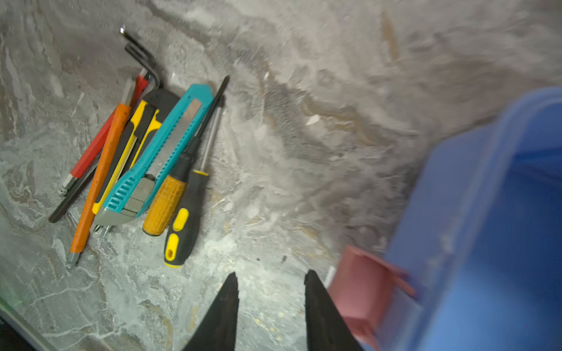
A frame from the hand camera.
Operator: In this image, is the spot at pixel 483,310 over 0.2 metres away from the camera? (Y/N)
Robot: N
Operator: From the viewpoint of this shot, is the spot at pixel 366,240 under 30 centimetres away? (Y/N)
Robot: Y
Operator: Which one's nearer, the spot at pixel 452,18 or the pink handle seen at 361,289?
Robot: The pink handle seen at 361,289
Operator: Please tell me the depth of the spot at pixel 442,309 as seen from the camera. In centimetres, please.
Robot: ~9.5 centimetres
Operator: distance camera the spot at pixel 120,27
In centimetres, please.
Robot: ~22.7 centimetres
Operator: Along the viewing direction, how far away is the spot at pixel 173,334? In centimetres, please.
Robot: ~19.5 centimetres
